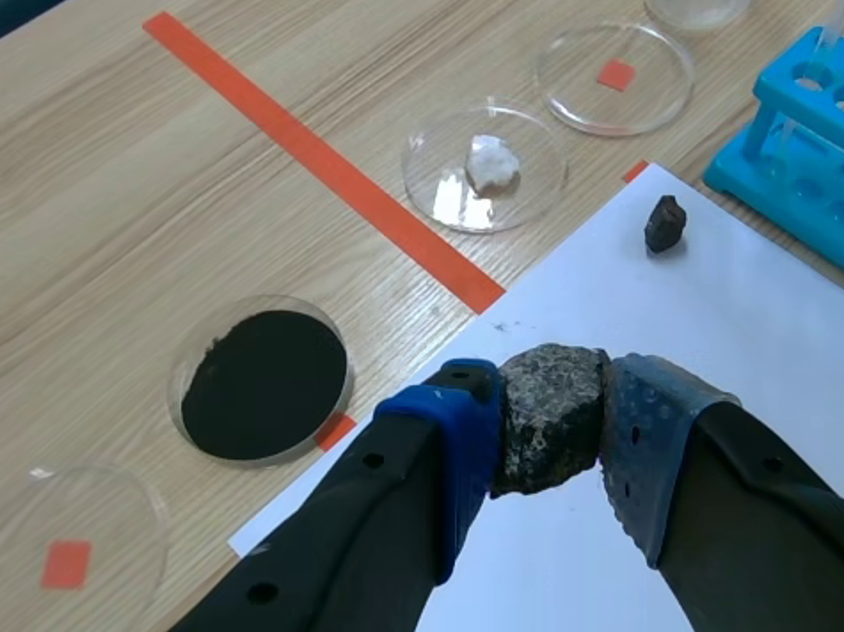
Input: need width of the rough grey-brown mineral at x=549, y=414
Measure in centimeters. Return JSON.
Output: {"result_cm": 2.0}
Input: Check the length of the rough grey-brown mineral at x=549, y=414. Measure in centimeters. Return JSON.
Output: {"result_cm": 3.0}
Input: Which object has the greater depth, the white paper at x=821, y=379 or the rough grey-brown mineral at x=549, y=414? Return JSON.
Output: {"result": "white paper"}
